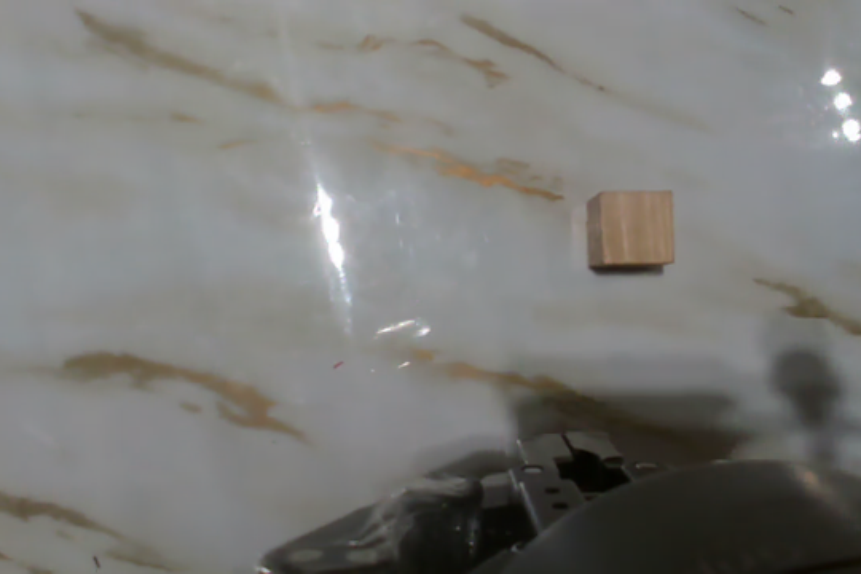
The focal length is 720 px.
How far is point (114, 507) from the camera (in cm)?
31.8
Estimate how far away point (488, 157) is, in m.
0.324
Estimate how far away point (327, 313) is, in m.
0.321
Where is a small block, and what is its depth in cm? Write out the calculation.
Position in the image: (629, 214)
Endpoints: (587, 229), (673, 229)
Apparent size = 673 − 587 = 86 px
True size ≈ 3.5 cm
Distance = focal length × true size / apparent size = 720 × 3.5 / 86 = 29.3 cm
